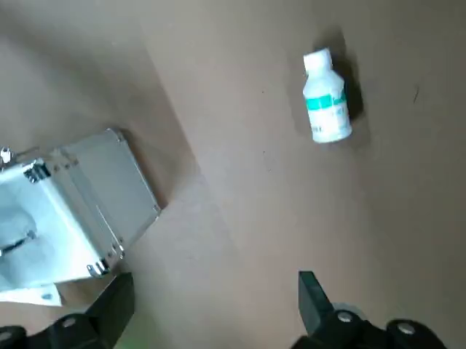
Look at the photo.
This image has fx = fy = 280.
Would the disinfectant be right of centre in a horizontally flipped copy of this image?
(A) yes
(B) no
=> (B) no
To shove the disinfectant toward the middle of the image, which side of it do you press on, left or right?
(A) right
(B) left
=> (A) right
